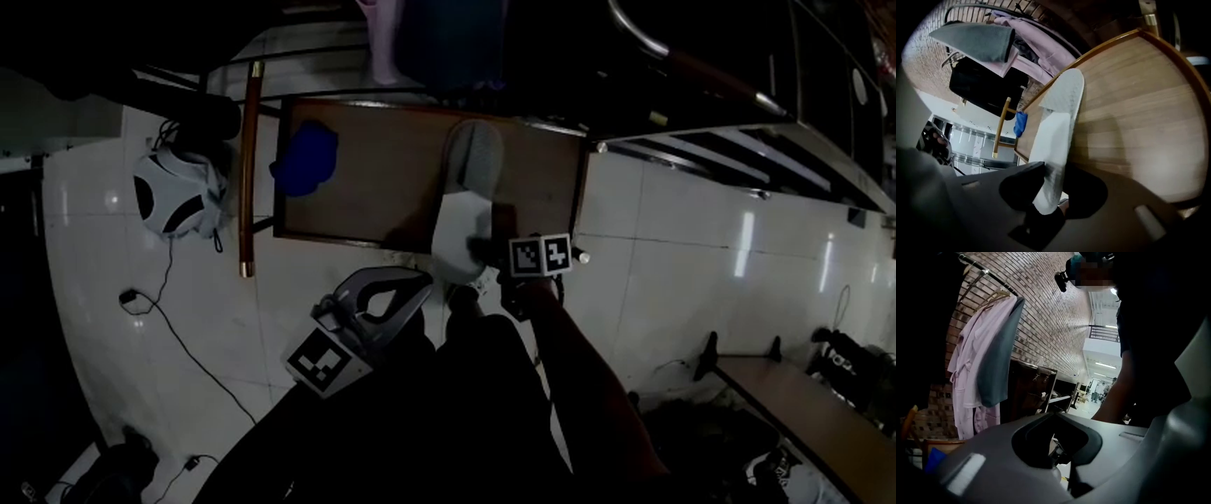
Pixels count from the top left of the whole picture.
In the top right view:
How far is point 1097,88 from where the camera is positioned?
0.357 feet

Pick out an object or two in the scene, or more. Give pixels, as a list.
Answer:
- slipper [1060, 118]
- shelf [1132, 108]

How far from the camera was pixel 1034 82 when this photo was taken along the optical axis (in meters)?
0.789

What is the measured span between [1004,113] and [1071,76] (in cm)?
44.9

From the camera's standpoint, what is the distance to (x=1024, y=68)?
325mm

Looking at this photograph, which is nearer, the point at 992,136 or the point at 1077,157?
the point at 1077,157

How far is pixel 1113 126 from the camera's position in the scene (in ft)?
0.266

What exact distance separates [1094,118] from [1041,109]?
0.203m

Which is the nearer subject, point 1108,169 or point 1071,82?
point 1108,169

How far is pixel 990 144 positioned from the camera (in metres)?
1.982

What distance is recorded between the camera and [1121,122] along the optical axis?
0.240 feet

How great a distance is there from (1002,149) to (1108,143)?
2.866 m

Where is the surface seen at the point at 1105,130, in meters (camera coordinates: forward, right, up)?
(0.089, 0.068, -0.006)

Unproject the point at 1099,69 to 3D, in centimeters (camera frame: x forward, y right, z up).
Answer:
(10.9, 8.5, 11.0)

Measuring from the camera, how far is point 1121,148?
6.9 centimetres

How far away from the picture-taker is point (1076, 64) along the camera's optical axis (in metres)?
0.157

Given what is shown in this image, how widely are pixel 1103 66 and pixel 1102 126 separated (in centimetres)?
11.5

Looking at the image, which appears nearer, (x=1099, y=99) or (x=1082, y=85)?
(x=1099, y=99)
